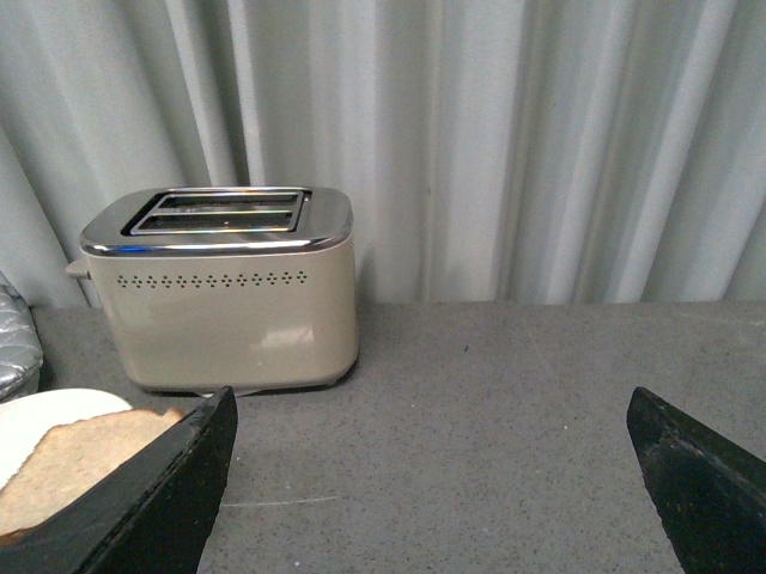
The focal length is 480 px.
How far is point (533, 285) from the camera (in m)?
0.702
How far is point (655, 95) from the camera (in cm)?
55.9
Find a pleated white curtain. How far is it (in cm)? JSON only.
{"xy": [515, 144], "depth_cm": 56.7}
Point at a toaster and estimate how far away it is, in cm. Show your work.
Position in the image: (222, 293)
Edges: (98, 294), (354, 286)
Apparent size = sqrt((354 - 98)**2 + (294 - 286)**2) = 256 px
True size ~ 23.8 cm
Depth = focal length * true size / apparent size = 480 * 23.8 / 256 = 44.6 cm
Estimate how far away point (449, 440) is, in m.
0.454
